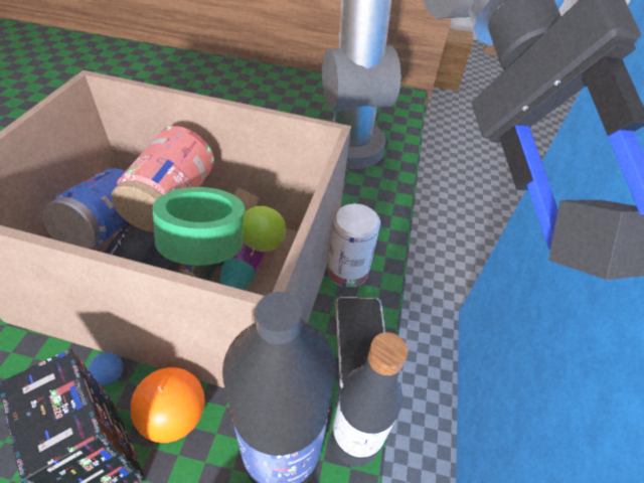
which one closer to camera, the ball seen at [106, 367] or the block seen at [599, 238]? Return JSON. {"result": "block"}
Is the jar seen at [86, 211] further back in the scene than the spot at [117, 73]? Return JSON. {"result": false}
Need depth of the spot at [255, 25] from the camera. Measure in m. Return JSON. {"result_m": 1.070}
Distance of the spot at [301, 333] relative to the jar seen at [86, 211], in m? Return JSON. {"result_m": 0.405}
